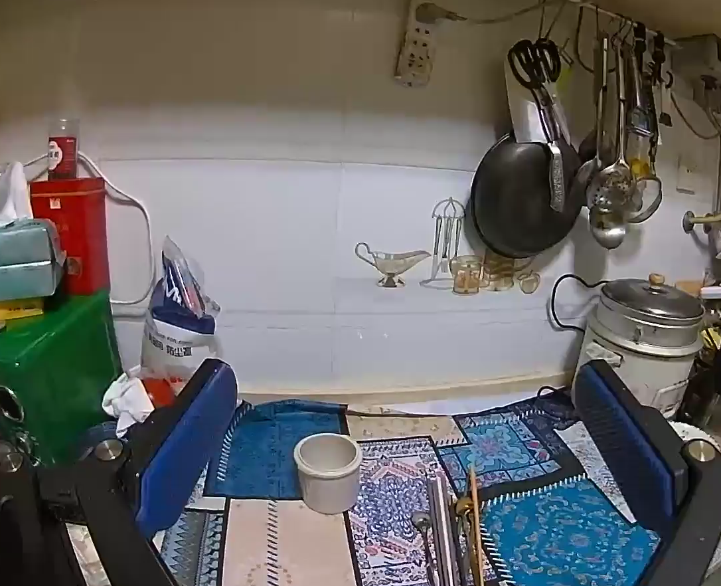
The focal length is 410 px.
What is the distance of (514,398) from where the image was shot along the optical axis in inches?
31.96

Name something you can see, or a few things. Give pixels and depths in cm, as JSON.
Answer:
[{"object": "small white ceramic cup", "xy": [328, 472], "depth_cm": 49.7}, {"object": "metal spoon", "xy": [424, 533], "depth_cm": 49.3}, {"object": "patterned patchwork mat", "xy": [563, 557], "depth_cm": 42.1}]

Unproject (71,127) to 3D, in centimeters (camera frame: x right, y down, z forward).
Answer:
(-50.7, -25.8, 52.7)

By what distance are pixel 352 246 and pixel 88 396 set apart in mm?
521

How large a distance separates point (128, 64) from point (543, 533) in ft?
3.24

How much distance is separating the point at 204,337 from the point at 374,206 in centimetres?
35.2

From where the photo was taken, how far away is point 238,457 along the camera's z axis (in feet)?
2.06

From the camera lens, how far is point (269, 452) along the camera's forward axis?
65.3 cm

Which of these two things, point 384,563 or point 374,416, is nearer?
point 384,563

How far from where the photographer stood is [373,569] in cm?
43.5

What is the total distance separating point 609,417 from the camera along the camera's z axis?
9.0 centimetres

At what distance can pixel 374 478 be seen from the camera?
0.61m

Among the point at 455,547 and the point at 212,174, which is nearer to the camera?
the point at 455,547

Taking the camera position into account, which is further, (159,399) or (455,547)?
(159,399)

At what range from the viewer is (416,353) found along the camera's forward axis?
785mm

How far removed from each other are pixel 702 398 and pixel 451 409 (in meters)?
0.54

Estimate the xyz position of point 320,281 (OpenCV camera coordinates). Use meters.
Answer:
(-0.070, -0.020, 0.715)

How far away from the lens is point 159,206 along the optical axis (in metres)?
0.64
